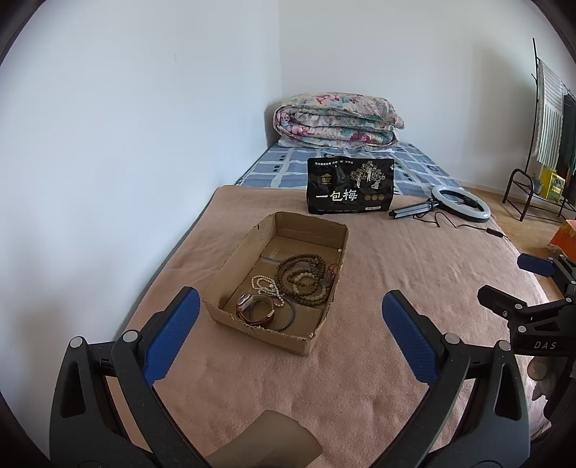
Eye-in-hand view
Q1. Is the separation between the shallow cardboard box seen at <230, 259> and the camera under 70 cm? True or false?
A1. True.

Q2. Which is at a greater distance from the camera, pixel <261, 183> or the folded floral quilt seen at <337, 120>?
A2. The folded floral quilt seen at <337, 120>.

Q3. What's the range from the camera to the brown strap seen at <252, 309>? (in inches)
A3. 13.2 in.

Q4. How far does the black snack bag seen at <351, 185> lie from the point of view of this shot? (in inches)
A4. 21.8 in.

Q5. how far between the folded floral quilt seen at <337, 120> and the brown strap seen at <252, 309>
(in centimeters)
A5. 110.0 cm.

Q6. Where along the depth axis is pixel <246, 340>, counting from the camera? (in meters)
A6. 0.297 m.

